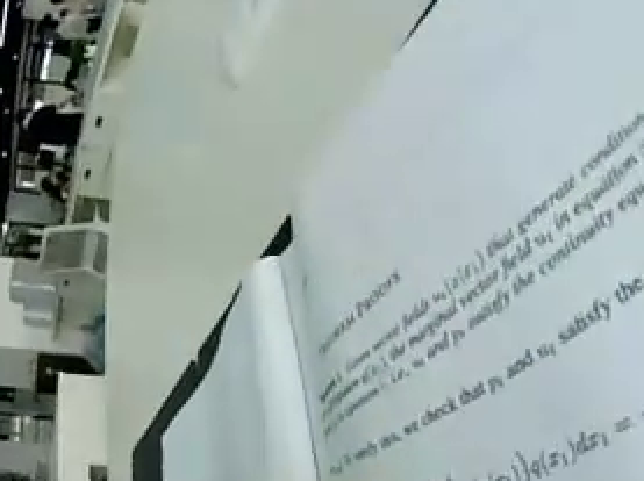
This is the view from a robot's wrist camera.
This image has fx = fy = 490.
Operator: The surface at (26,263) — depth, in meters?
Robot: 3.321 m, roughly.
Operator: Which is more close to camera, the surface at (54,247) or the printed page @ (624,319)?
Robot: That would be the printed page @ (624,319).
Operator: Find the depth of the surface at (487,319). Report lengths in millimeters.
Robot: Close to 69 mm.
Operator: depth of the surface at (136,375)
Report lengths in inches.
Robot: Roughly 14.0 in.
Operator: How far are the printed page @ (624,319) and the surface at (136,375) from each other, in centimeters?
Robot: About 36.9 cm apart.
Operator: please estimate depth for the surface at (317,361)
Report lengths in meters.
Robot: Its depth is about 0.108 m.
